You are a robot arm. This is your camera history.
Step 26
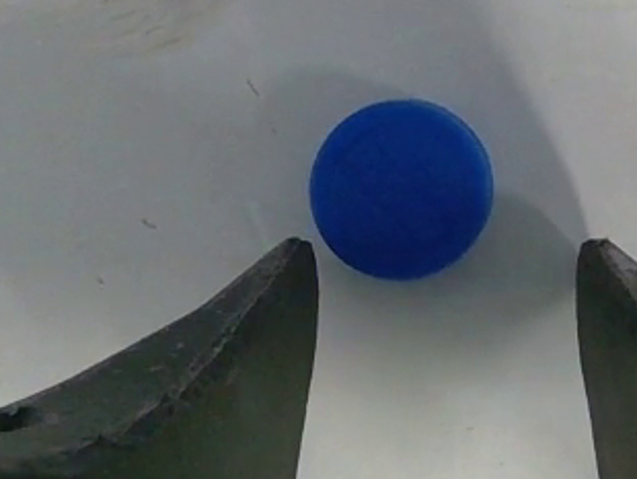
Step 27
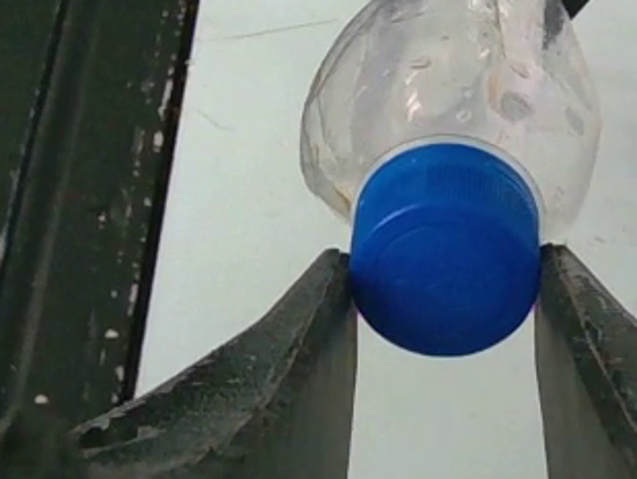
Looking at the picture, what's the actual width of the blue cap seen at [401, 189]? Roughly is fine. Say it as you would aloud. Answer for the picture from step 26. three centimetres
